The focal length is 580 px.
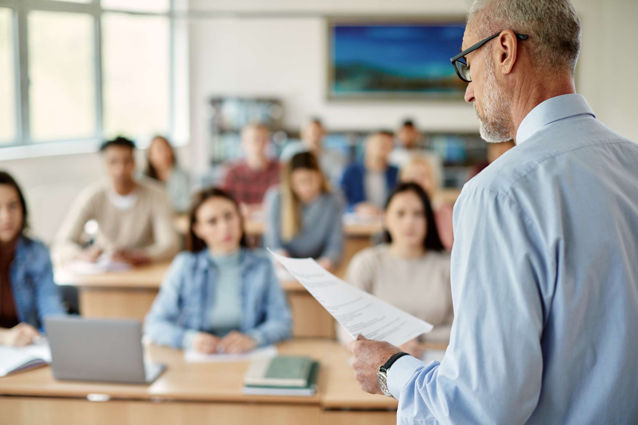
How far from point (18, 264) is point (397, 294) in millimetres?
1739

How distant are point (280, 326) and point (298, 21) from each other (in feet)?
20.1

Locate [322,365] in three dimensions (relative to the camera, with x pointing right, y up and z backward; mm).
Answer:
(12, -583, -2213)

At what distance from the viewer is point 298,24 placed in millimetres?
7793

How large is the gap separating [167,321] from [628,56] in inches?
125

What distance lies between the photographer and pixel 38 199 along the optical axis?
4938 millimetres

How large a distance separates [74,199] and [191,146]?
2.82 metres

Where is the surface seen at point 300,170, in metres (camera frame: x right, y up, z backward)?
(-0.12, 0.29, -3.93)

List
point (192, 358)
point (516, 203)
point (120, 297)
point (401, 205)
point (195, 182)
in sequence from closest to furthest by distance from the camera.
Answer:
point (516, 203)
point (192, 358)
point (401, 205)
point (120, 297)
point (195, 182)

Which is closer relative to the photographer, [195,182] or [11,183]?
[11,183]

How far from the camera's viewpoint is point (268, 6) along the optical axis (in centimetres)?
780

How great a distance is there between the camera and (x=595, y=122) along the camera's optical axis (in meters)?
1.01

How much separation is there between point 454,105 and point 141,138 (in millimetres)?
4122

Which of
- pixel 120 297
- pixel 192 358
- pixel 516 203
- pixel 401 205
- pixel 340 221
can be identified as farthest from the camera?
pixel 340 221

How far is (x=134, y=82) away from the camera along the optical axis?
279 inches

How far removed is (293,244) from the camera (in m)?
4.06

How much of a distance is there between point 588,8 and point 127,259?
667 cm

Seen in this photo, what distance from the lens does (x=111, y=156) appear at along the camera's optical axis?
12.6 ft

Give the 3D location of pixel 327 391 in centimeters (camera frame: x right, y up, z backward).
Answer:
(3, -61, -197)

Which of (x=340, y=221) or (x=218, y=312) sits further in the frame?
(x=340, y=221)

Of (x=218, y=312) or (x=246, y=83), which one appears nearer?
(x=218, y=312)

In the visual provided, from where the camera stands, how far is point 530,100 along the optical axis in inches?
39.9

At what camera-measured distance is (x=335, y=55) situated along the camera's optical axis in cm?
783
